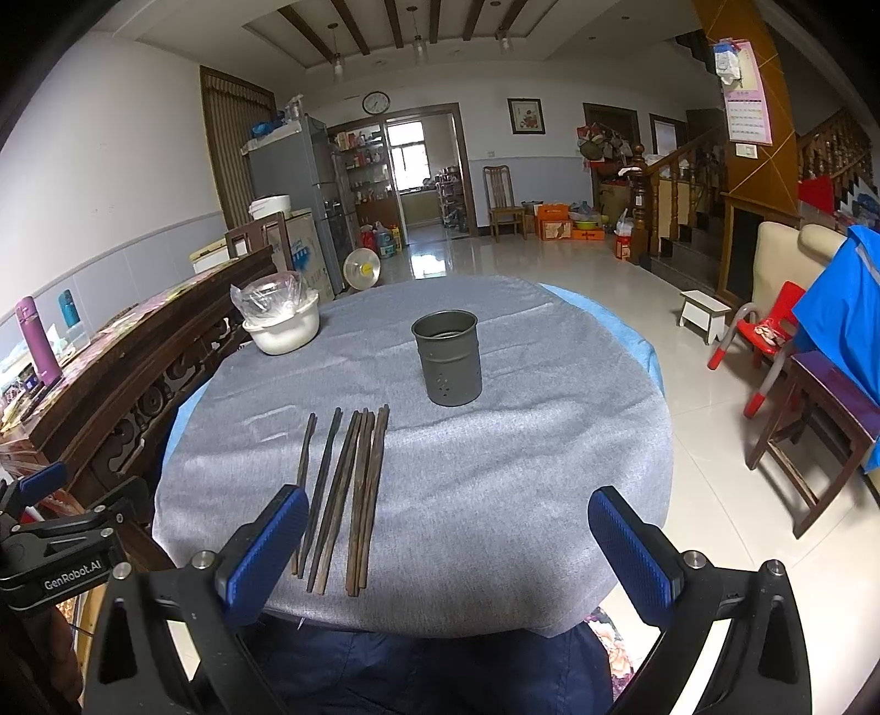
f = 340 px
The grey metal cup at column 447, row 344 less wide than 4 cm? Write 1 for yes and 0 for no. 0
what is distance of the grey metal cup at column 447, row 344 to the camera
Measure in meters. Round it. Roughly 0.37 m
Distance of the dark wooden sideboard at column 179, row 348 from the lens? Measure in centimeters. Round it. Roughly 56 cm
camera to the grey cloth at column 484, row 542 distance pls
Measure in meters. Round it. Roughly 0.26 m
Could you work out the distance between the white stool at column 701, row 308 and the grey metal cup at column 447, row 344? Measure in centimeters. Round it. Roughly 179 cm
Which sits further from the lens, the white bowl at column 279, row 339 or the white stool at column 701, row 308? The white stool
